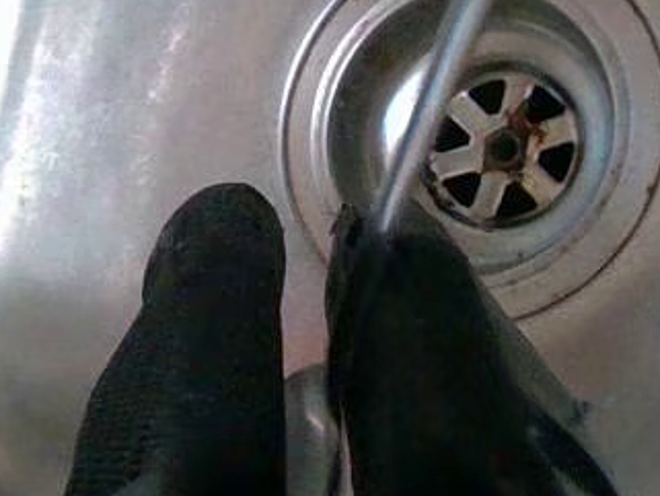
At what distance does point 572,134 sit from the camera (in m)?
0.216

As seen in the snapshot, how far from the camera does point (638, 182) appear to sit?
20.5 cm

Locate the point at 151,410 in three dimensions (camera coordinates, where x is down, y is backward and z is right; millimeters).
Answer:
(12, -63, -14)

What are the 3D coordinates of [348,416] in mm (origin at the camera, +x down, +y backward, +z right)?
(15, -79, 1)

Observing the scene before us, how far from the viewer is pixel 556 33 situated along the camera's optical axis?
0.716ft

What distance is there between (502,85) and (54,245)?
0.494ft

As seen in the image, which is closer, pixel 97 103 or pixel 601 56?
pixel 601 56

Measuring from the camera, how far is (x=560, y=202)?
0.714 feet

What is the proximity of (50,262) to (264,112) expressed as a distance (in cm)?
8.9

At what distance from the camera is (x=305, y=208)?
0.801 ft

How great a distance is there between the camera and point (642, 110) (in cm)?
20.5

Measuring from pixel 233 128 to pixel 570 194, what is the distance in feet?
0.324

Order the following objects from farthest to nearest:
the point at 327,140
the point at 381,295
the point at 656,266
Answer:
the point at 327,140
the point at 656,266
the point at 381,295

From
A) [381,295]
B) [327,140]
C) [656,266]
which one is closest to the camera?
[381,295]

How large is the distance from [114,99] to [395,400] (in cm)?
21.5

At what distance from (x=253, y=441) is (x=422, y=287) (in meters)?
0.022

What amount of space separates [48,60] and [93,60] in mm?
19

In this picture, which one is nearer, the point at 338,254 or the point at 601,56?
the point at 338,254

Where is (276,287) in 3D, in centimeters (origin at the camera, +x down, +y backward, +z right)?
(0.4, -8.0, -0.5)

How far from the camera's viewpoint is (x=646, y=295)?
203 millimetres

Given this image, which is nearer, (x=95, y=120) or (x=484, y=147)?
(x=484, y=147)

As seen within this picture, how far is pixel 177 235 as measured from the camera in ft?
0.286

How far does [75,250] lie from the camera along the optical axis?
0.880 feet
